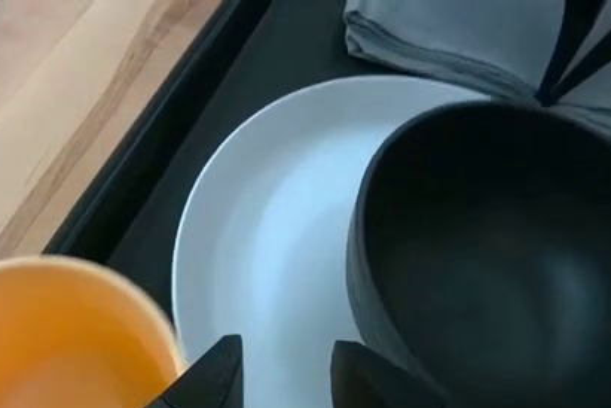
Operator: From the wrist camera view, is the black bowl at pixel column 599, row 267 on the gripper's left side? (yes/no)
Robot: no
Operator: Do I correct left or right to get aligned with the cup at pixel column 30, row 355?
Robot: left
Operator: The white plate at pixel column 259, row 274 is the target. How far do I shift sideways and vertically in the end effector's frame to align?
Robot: left 4 millimeters / down 26 millimeters
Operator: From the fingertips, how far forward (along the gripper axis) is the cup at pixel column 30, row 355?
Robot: ~72 millimeters
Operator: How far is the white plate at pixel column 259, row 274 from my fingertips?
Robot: ~126 millimeters
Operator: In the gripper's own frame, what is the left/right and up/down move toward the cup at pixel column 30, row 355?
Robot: left 96 millimeters / down 41 millimeters
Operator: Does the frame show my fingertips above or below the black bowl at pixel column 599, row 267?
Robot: below
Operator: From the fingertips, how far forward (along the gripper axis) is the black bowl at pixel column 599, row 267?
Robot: ~116 millimeters
